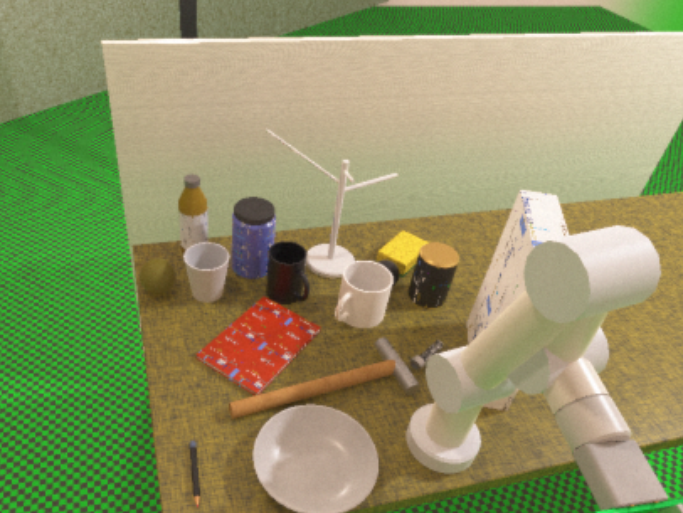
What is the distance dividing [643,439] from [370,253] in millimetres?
590

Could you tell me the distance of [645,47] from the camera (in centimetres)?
155.4

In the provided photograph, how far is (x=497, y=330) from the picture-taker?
2.216ft

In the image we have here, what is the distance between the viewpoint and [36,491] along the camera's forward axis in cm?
142.7

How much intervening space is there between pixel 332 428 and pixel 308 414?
41 mm

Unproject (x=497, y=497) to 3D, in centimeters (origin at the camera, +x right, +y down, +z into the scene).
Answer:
(43.7, 68.3, 164.1)

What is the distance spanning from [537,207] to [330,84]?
2.005 ft

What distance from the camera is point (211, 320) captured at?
1018 mm

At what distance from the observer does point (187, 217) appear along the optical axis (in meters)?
1.094

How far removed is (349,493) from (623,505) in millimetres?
344

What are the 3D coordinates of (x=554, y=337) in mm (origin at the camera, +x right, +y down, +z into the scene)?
(223, 86, 628)

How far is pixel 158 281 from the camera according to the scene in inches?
39.82

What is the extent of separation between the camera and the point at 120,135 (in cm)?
121.3

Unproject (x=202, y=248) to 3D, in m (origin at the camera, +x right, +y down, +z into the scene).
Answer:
(-0.261, -0.016, 1.053)

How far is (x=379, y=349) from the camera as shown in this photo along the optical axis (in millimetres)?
998

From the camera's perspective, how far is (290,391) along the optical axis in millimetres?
888
